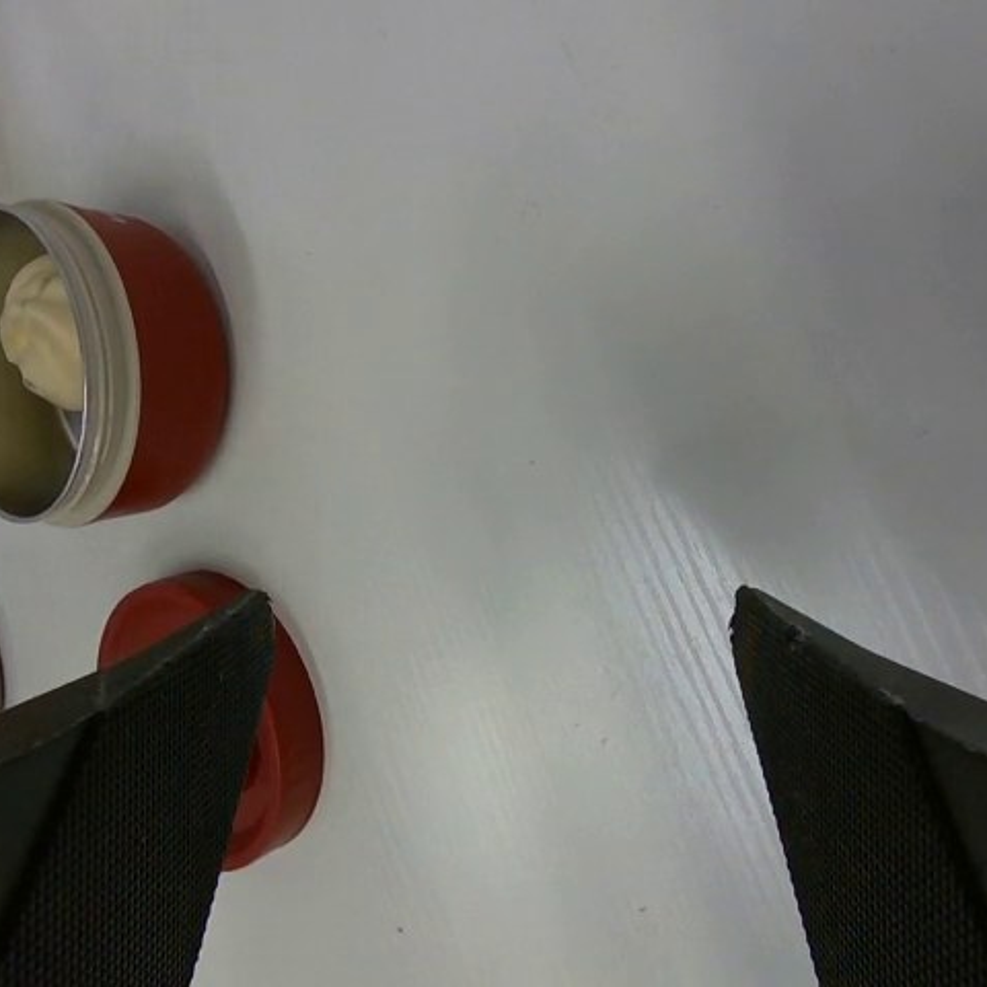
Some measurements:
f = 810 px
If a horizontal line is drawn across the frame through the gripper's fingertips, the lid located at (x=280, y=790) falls below it.
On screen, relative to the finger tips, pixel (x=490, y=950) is lower.
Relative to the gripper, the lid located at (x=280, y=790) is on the left.
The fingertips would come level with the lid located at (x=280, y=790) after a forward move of 2.4 cm.
